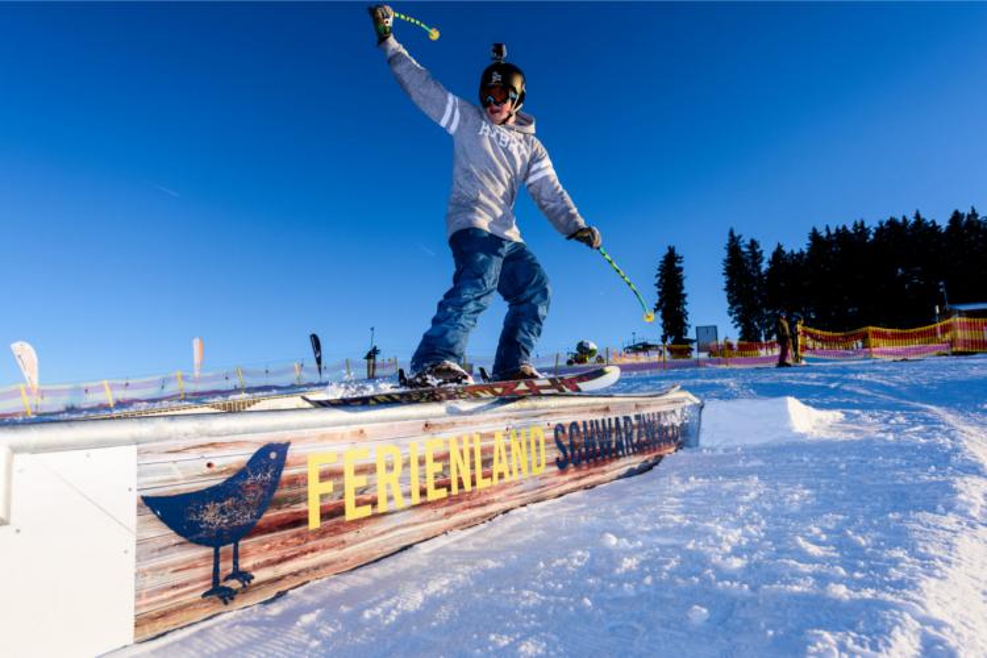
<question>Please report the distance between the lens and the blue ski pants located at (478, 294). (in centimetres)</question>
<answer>284 cm</answer>
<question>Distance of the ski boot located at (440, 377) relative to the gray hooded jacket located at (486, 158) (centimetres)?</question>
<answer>116 cm</answer>
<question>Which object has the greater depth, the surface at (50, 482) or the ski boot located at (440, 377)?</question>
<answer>The ski boot located at (440, 377)</answer>
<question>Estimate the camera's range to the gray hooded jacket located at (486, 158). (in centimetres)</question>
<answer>303 cm</answer>
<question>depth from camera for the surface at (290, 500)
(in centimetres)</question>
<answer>159 cm</answer>
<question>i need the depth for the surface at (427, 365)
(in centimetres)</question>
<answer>270 cm</answer>
